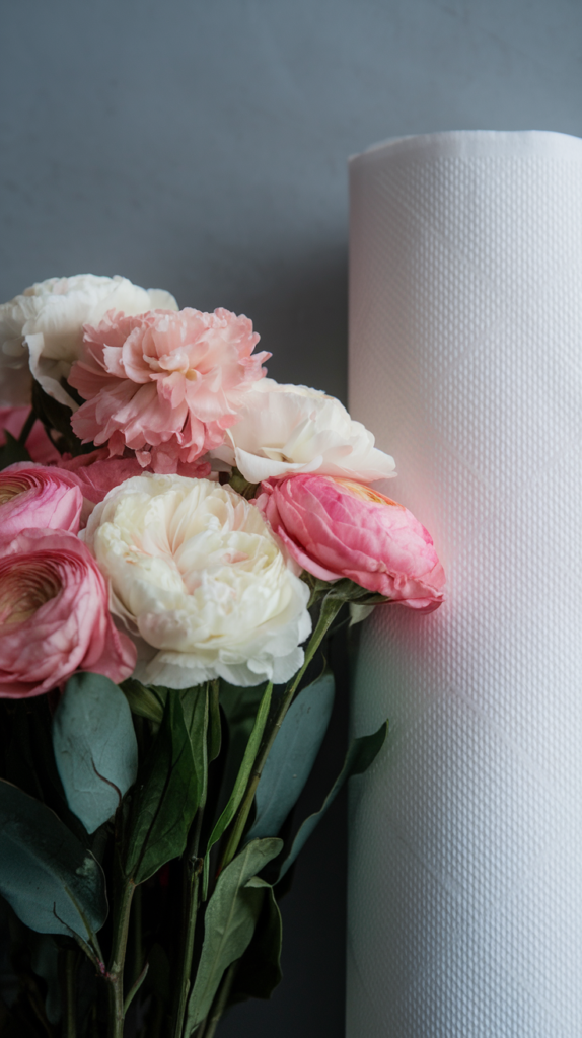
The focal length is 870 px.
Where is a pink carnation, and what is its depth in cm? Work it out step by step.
Pixel: (164, 383)
Opposite edges: (73, 417), (268, 354)
Size in pixels = √((268 − 73)² + (417 − 354)²) = 205 px
Real size ≈ 6.1 cm
Distance = focal length × real size ÷ size in pixels = 870 × 6.1 ÷ 205 = 25.9 cm
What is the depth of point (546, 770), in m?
0.282
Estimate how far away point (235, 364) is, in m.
0.261
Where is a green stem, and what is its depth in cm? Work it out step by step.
Pixel: (275, 728)
Opposite edges: (219, 871), (331, 597)
Size in pixels = √((331 − 219)² + (871 − 597)²) = 296 px
Real size ≈ 9.4 cm
Distance = focal length × real size ÷ size in pixels = 870 × 9.4 ÷ 296 = 27.6 cm
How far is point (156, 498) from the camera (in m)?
0.242
